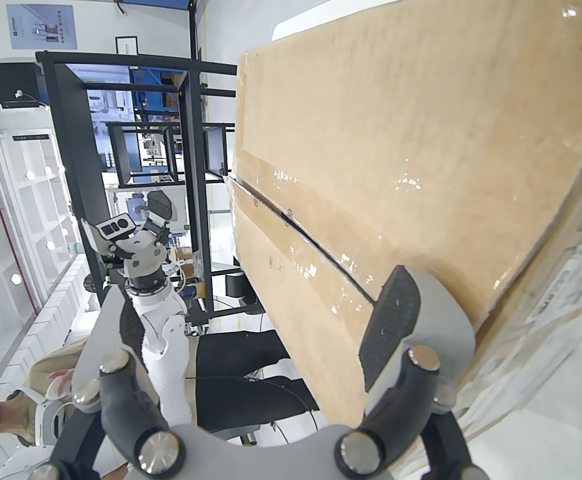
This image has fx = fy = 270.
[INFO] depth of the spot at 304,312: 0.20 m
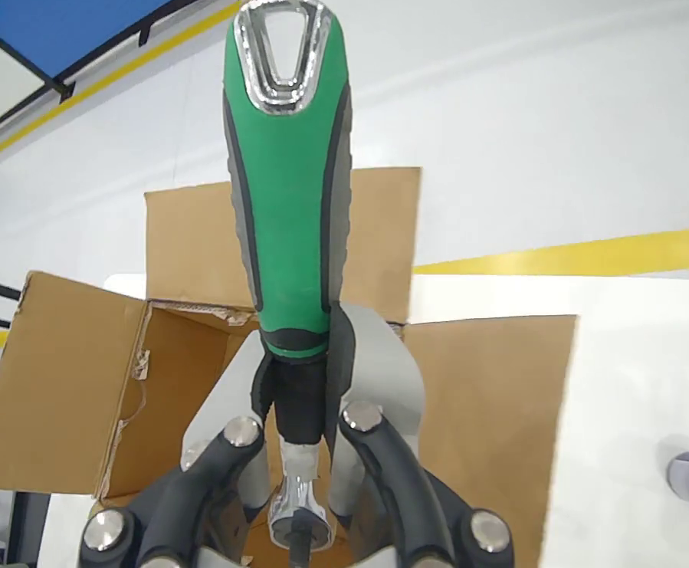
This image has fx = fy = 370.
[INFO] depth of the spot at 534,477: 0.21 m
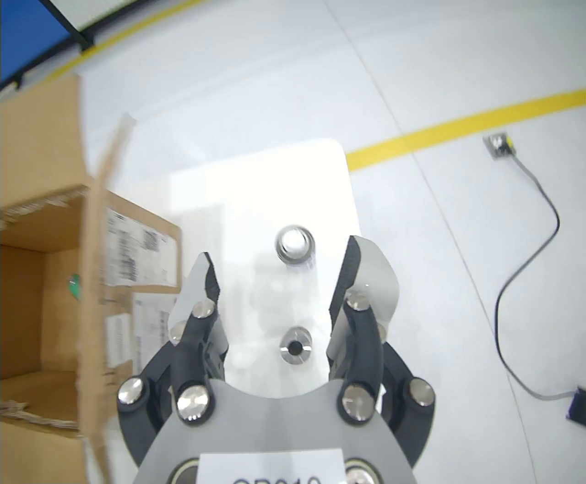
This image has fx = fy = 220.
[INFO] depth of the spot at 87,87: 1.43 m
